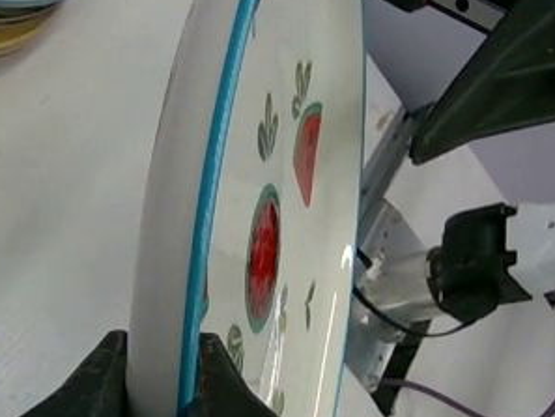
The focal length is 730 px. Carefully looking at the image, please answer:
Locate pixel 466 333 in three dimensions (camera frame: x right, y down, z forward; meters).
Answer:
(0.214, 0.145, 0.858)

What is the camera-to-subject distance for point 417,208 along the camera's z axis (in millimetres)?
850

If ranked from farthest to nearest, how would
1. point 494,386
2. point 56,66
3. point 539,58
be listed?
1. point 494,386
2. point 56,66
3. point 539,58

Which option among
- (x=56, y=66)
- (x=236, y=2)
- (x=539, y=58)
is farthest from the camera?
(x=56, y=66)

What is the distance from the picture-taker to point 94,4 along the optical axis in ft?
1.973

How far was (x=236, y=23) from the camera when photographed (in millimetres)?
121

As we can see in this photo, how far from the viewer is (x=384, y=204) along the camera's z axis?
0.800 m

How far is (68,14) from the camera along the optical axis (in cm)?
57.9

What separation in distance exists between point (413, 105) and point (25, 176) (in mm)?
564

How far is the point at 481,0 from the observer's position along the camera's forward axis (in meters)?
0.303

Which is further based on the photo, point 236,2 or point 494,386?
point 494,386

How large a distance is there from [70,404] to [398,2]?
0.850ft

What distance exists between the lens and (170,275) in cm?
10.7

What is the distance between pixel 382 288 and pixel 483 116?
1.552 ft

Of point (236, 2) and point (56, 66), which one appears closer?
point (236, 2)

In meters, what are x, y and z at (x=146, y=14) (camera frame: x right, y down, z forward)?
(-0.115, -0.169, 0.642)

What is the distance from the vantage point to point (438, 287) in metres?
0.661

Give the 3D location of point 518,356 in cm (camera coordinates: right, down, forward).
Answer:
(29.5, 18.4, 92.9)

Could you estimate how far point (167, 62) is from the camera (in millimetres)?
643

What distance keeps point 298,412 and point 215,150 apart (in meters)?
0.149

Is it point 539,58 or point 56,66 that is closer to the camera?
point 539,58

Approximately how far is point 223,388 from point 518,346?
894 millimetres

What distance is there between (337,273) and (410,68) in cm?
68.7
